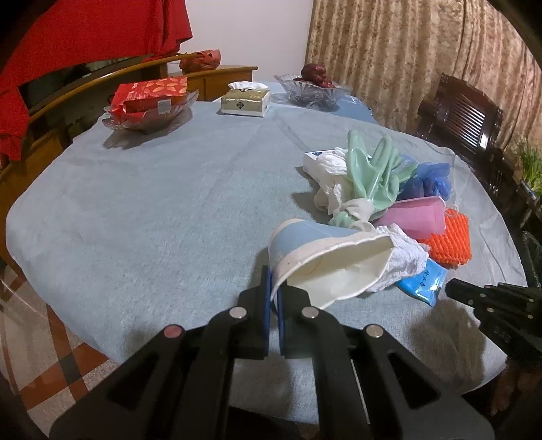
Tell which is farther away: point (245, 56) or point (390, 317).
point (245, 56)
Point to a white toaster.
no white toaster visible
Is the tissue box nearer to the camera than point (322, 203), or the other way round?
point (322, 203)
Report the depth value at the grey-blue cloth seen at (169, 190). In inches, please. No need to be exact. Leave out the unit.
10
